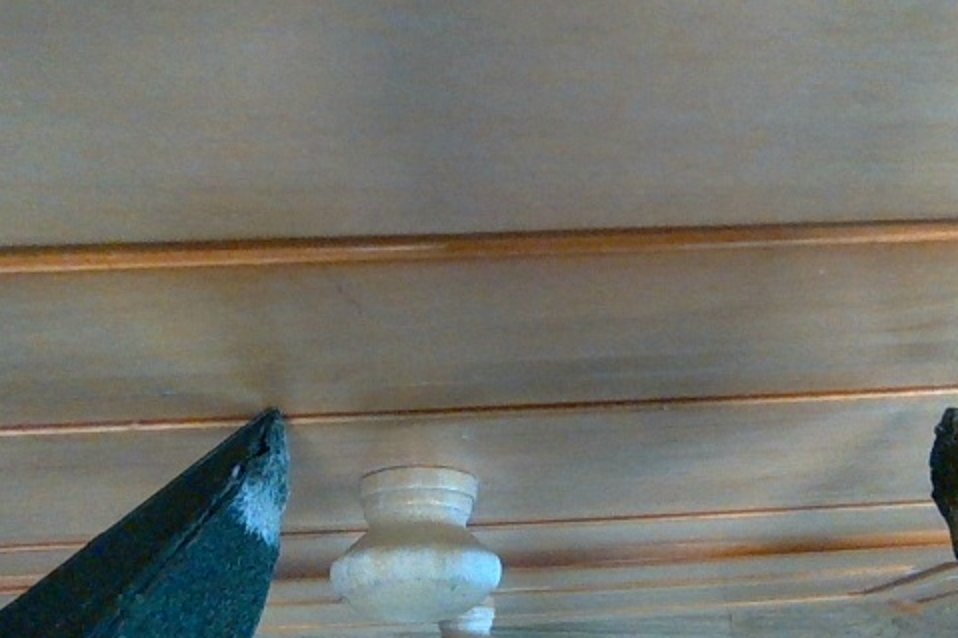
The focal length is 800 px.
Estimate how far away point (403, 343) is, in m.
0.083
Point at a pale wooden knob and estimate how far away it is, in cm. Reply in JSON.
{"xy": [415, 565], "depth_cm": 11.3}
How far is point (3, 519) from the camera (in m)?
0.130
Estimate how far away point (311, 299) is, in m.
0.074
